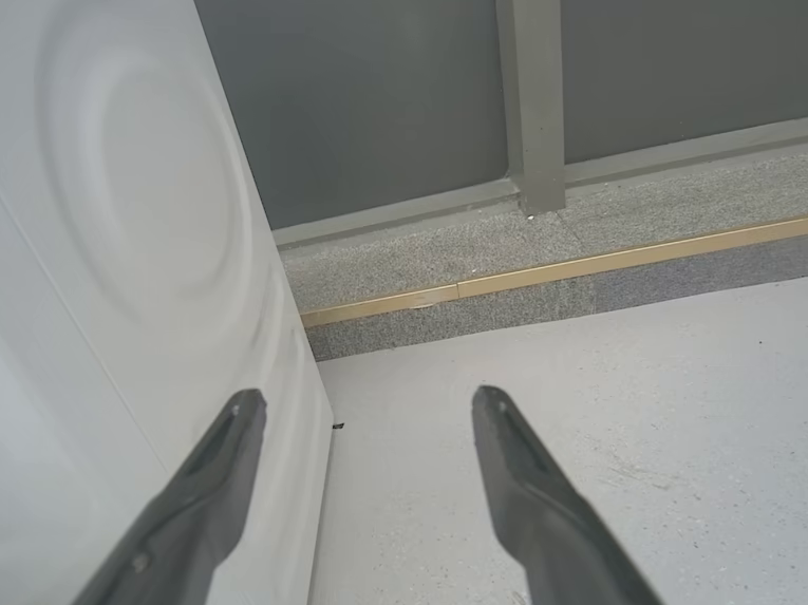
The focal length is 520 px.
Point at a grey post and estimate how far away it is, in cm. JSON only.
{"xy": [528, 174], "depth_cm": 99.5}
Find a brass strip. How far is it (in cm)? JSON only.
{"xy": [758, 230], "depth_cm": 86.4}
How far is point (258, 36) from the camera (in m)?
0.96
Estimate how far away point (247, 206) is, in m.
0.60
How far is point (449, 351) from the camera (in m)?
0.96
